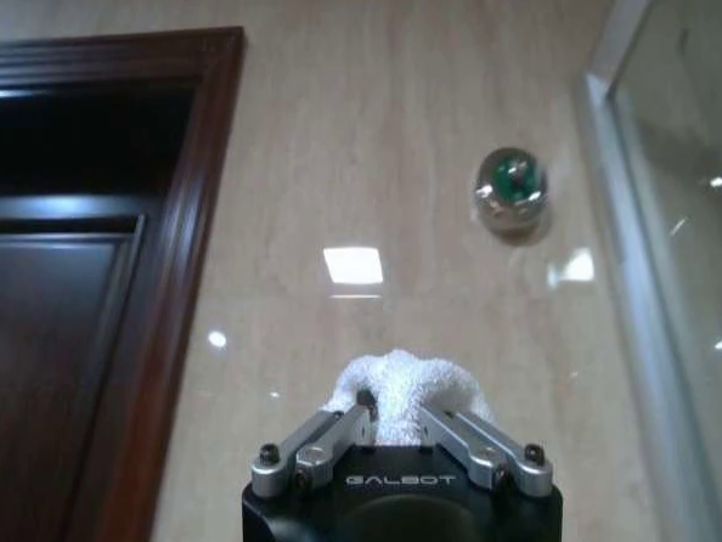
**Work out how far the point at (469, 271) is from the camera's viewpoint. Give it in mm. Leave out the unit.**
491

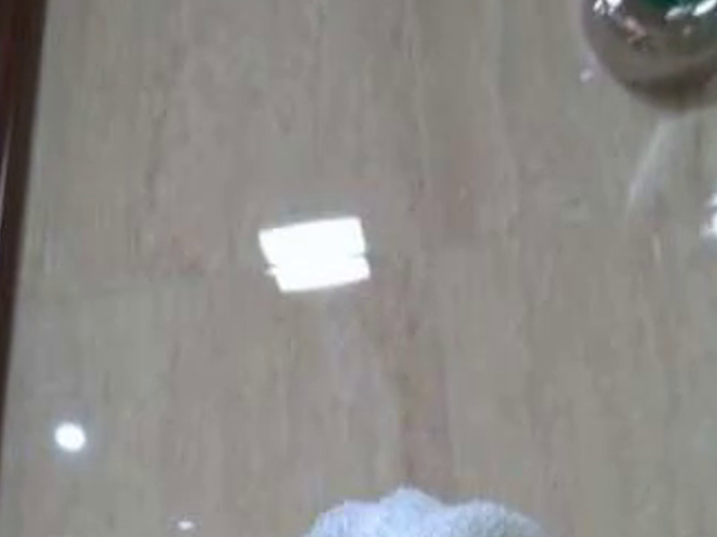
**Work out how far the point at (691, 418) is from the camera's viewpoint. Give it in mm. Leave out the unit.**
372

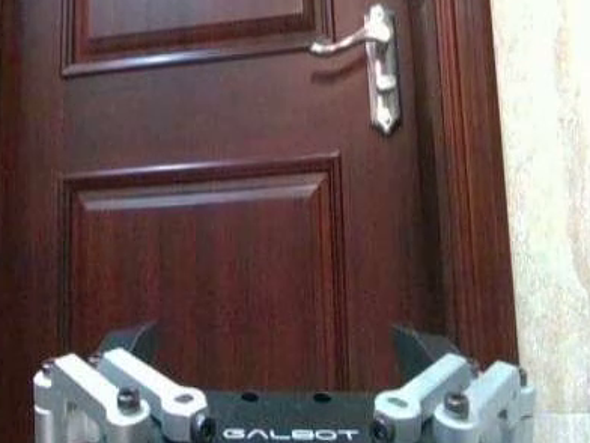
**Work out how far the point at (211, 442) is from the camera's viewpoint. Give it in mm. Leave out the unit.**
139

